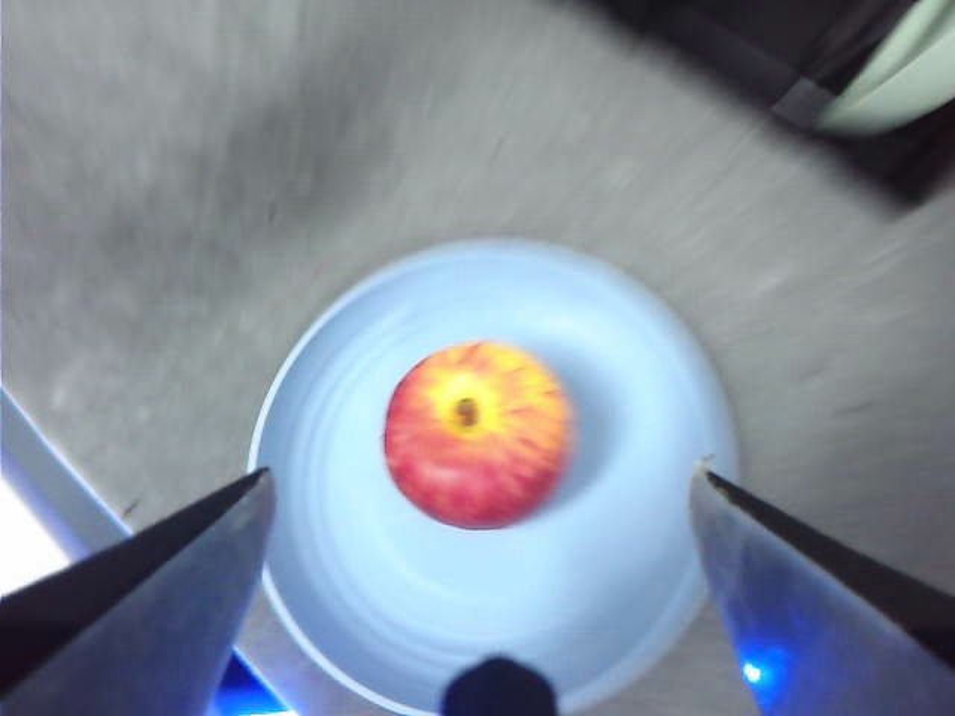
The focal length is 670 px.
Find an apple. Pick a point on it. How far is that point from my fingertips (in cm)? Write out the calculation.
Where the fingertips would meet: pixel (488, 485), depth ~ 13.4 cm
Apple: pixel (478, 433), depth ~ 23.9 cm
Forward = object depth - fingertip depth = 23.9 - 13.4 = 10.5 cm
Right of the fingertips ~ -0.4 cm
Down from the fingertips ~ 0.2 cm
Total distance = sqrt(forward**2 + right**2 + down**2) = sqrt(10.5**2 + (-0.4)**2 + 0.2**2) = 10.5 cm
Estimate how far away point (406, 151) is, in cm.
36.6
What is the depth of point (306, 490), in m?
0.308
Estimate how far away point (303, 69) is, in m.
0.386
